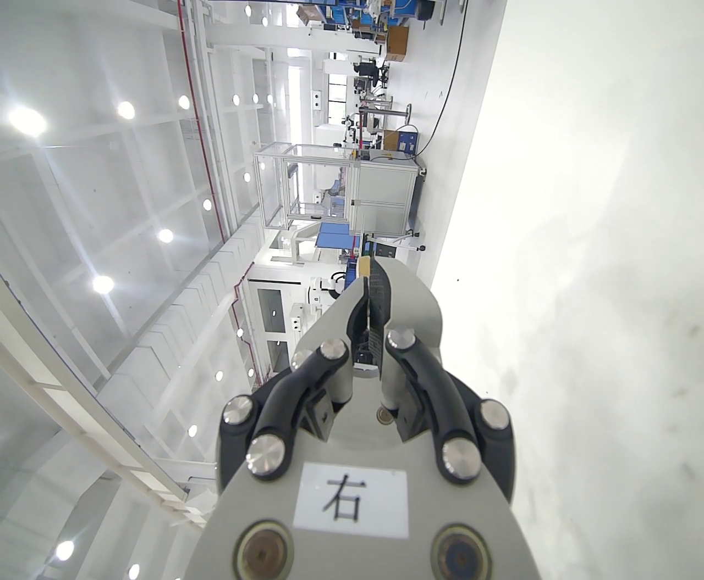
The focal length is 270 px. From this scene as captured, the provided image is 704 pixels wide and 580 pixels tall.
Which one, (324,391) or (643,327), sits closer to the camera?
(324,391)

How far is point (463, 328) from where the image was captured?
0.444 meters

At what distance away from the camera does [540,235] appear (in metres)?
0.270

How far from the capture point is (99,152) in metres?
3.474

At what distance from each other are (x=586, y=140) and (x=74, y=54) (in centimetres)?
520.2

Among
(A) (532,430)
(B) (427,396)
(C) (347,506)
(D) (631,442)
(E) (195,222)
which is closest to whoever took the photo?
(C) (347,506)

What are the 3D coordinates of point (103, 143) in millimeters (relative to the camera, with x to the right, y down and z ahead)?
(-3449, -1864, 3499)

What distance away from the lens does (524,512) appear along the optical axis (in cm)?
25.7

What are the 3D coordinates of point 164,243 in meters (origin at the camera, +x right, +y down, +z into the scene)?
(-3.320, -0.605, 4.664)

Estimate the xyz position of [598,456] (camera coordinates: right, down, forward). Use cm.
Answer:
(18.6, 13.6, 18.4)

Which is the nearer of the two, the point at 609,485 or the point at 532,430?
the point at 609,485

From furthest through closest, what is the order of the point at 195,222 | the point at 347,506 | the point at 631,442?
the point at 195,222 → the point at 631,442 → the point at 347,506

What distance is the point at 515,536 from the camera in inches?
2.19

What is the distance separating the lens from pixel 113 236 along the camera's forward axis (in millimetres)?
3782

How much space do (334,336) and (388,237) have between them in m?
3.371

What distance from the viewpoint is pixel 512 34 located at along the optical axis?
320 millimetres

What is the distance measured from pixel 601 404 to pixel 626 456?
3.6 cm

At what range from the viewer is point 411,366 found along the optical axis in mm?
97

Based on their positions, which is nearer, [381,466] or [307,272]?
[381,466]

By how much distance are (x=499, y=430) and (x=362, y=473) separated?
1.77 inches

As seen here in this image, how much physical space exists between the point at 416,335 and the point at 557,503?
0.834ft

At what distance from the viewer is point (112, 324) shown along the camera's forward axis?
3.759 meters

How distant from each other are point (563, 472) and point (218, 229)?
6665mm
